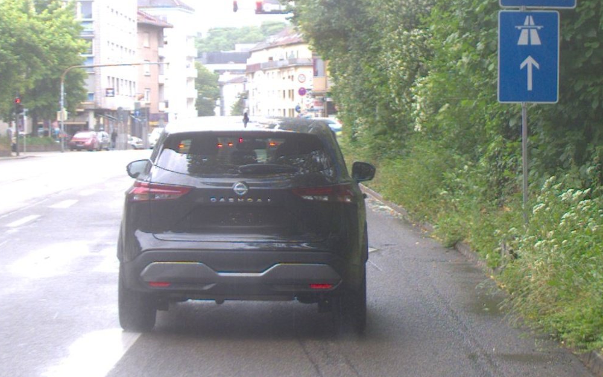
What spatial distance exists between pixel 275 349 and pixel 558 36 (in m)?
7.09

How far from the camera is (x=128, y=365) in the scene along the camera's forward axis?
42.6 feet

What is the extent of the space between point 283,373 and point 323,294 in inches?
35.6

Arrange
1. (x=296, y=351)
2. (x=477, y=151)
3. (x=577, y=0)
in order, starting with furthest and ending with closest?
(x=477, y=151) → (x=577, y=0) → (x=296, y=351)

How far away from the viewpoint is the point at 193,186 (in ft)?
46.5

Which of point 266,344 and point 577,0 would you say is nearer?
point 266,344

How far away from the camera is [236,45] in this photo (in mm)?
14103

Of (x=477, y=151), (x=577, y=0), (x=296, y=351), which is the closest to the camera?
(x=296, y=351)

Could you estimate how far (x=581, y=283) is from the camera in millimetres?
15202

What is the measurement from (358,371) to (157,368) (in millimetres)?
1420

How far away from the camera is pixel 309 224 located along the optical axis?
14091mm

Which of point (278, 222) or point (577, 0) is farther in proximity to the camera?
point (577, 0)

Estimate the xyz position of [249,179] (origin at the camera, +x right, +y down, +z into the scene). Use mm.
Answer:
(-356, -60, 14070)

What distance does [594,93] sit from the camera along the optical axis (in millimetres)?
22276

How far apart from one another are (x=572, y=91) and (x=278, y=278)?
6910 mm

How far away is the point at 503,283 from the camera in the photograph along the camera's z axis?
19682 millimetres

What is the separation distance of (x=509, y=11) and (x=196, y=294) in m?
9.01

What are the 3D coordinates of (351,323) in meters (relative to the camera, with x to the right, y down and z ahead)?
(0.34, 0.92, 14.16)

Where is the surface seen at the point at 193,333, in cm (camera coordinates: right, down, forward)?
(-74, 99, 1414)

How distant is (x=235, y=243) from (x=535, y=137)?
11.3 meters

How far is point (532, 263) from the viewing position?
773 inches

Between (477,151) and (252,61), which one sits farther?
(477,151)

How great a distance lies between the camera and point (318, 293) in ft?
46.0
